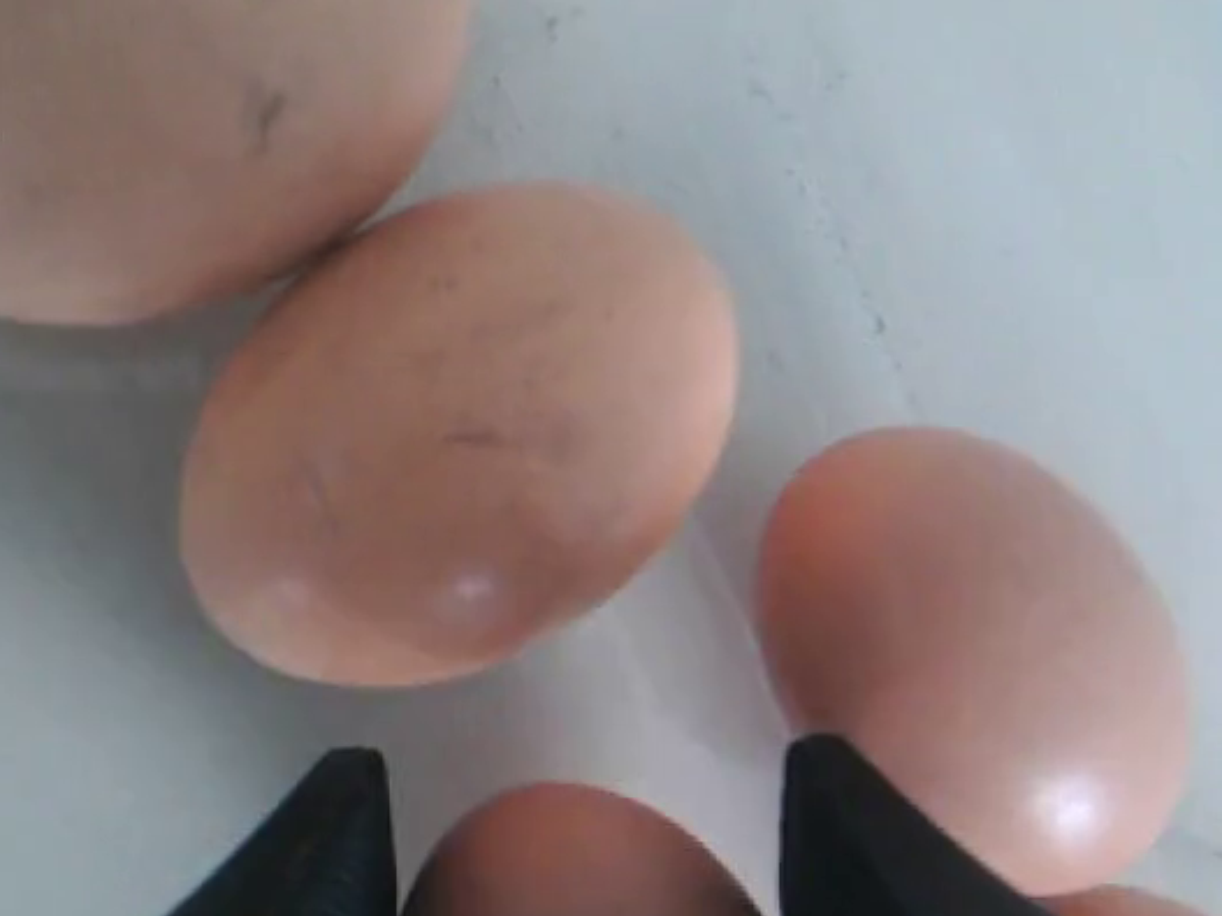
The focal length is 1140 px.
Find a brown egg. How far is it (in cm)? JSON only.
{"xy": [476, 416], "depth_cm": 9.1}
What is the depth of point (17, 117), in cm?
8.0
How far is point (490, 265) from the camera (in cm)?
9.7
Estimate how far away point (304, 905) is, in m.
0.080
